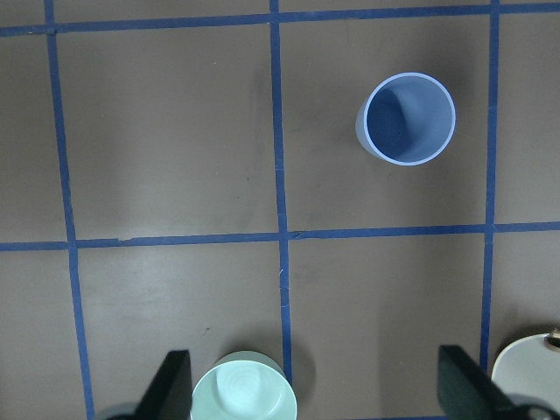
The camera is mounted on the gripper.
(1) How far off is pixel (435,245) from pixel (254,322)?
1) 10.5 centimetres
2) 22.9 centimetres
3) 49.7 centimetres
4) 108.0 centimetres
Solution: 2)
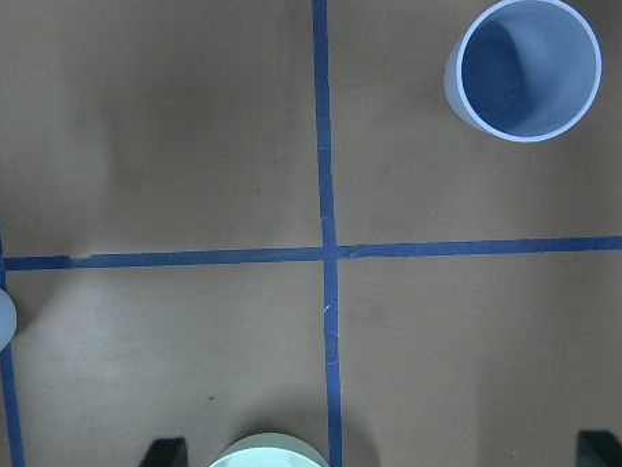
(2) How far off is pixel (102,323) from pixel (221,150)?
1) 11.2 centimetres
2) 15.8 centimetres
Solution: 2)
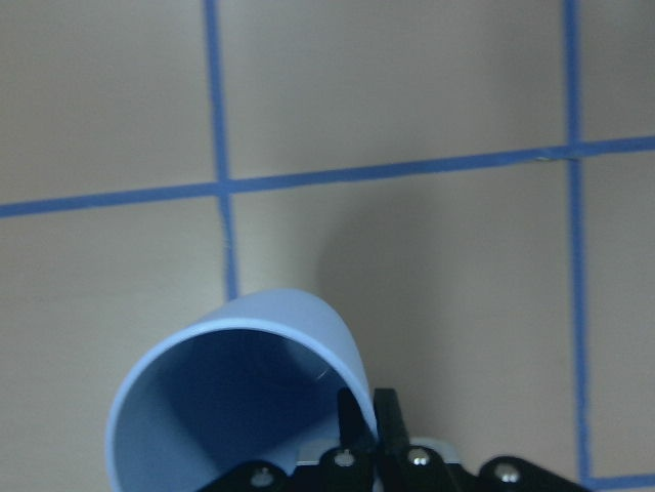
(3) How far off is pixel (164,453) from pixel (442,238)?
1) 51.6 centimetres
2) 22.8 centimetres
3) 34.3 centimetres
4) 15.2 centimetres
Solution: 2)
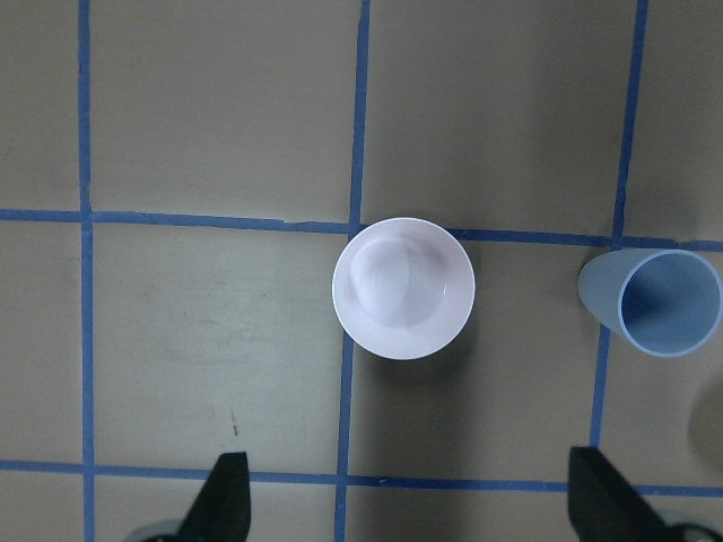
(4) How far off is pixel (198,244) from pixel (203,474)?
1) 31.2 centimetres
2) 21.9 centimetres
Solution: 2)
